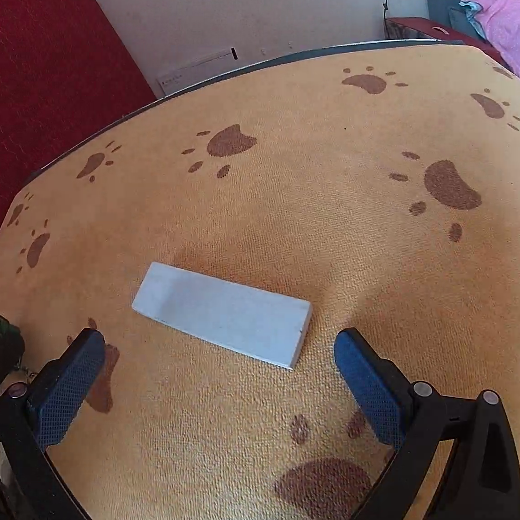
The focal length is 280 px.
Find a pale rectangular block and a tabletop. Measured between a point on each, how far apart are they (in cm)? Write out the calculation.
Pale rectangular block: pixel (224, 313), depth: about 12.5 cm
Tabletop: pixel (334, 184), depth: about 15.8 cm
Offset in the image plane: about 9.6 cm
Depth offset = 15.8 - 12.5 = 3.3 cm
Distance = sqrt(offset in the image plane^2 + depth offset^2) = sqrt(9.6^2 + 3.3^2) = 10.2 cm
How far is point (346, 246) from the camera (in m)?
0.14
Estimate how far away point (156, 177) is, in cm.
22.4
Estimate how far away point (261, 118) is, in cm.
21.7
